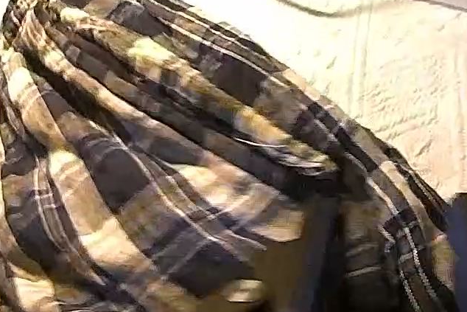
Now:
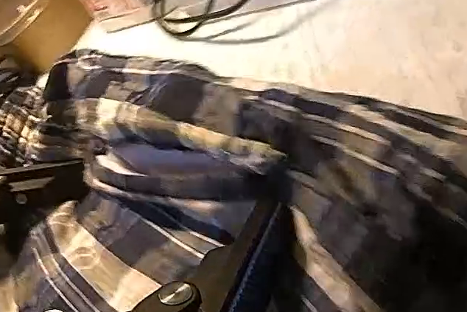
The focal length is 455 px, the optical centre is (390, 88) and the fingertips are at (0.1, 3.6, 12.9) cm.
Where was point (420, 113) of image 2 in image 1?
[431, 193]
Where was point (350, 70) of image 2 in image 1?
[389, 88]
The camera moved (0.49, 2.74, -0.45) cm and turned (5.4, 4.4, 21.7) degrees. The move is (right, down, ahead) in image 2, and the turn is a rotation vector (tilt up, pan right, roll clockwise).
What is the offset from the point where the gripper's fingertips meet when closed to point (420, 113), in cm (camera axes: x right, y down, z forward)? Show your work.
In image 1: (431, 193)
Lens distortion: small
With the camera's turn undone = (431, 193) rotated by (-5.4, -4.4, -21.7) degrees = (442, 221)
Disparity in y = 221 - 113 = 108 px
Pixels from centre = 221 - 88 = 133 px
Depth = (focal length · move down - pixels from centre · move ahead) / disparity = (455 · 2.74 - 133 · (-0.45)) / 108 = (1246.7 - (-59.85)) / 108 = 1306.55 / 108 = 12.1 cm
Right of the camera = (x - centre x) · depth / focal length = (420 - 390) · 12.1 / 455 = 0.8 cm
Down from the camera = (y - centre y) · depth / focal length = (113 - 88) · 12.1 / 455 = 0.7 cm
From the fingertips = (right, down, depth) - fingertips = (0.8, 0.7, 12.1) - (0.1, 3.6, 12.9) = (0.7, -2.9, -0.8) cm
Would the fingertips close on that exact spot? no
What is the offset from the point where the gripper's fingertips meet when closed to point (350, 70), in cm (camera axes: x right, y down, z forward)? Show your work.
In image 1: (389, 88)
Lens distortion: small
With the camera's turn undone = (389, 88) rotated by (-5.4, -4.4, -21.7) degrees = (363, 137)
Disparity in y = 137 - 70 = 67 px
Pixels from centre = 137 - 88 = 49 px
Depth = (focal length · move down - pixels from centre · move ahead) / disparity = (455 · 2.74 - 49 · (-0.45)) / 67 = (1246.7 - (-22.05)) / 67 = 1268.75 / 67 = 18.9 cm
Right of the camera = (x - centre x) · depth / focal length = (350 - 390) · 18.9 / 455 = -1.7 cm
Down from the camera = (y - centre y) · depth / focal length = (70 - 88) · 18.9 / 455 = -0.7 cm
From the fingertips = (right, down, depth) - fingertips = (-1.7, -0.7, 18.9) - (0.1, 3.6, 12.9) = (-1.8, -4.3, 6.0) cm
Would the fingertips close on that exact spot? no
